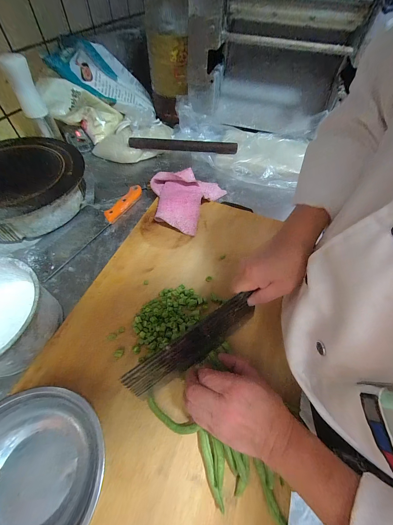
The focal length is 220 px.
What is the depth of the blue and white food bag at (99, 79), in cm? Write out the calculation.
Opposite edges: (48, 54), (155, 119)
Physical span ~ 37.5 cm
Span in the image = sqrt((155 - 48)**2 + (119 - 54)**2) = 125 px
Depth = focal length * physical span / span in the image = 220 * 37.5 / 125 = 66.0 cm
